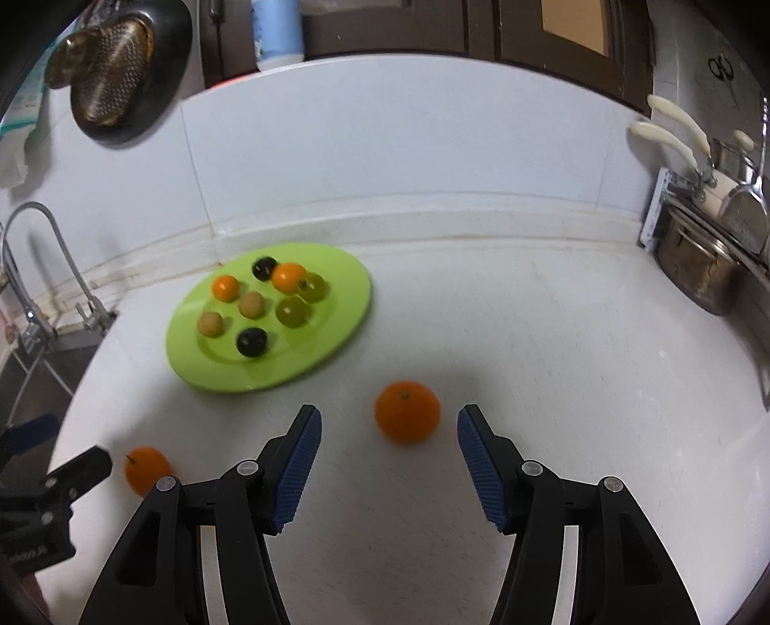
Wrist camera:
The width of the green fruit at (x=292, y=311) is 30 millimeters.
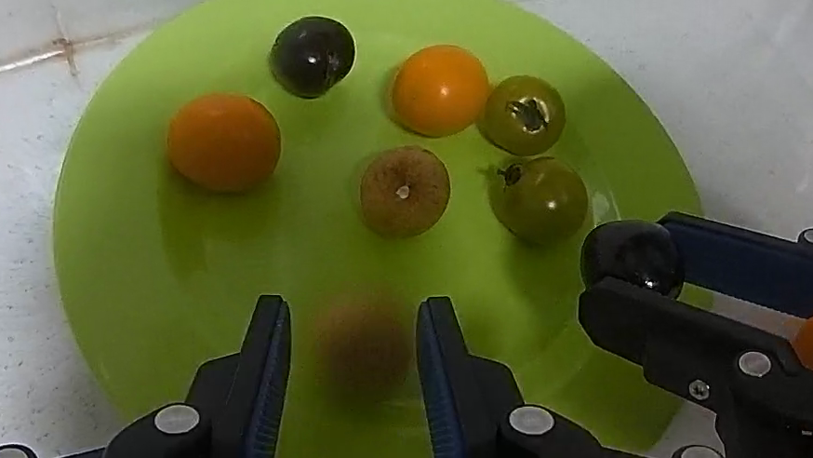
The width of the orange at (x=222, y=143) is 35 millimeters.
